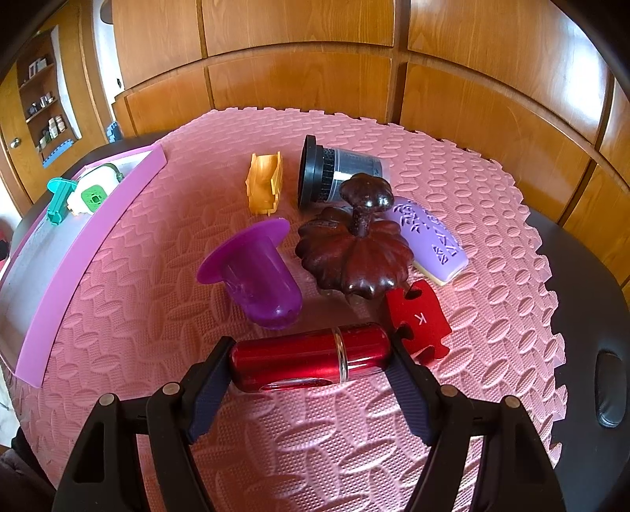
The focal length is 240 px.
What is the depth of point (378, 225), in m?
0.130
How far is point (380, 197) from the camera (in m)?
0.097
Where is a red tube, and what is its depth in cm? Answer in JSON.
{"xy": [349, 353], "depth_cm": 9.8}
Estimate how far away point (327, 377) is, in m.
0.097
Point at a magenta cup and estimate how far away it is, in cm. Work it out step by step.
Pixel: (259, 281)
Edges: (239, 231), (255, 323)
Apparent size = sqrt((255 - 239)^2 + (323 - 231)^2) = 93 px
True size: about 4.5 cm
Distance = focal length * true size / apparent size = 240 * 4.5 / 93 = 11.6 cm
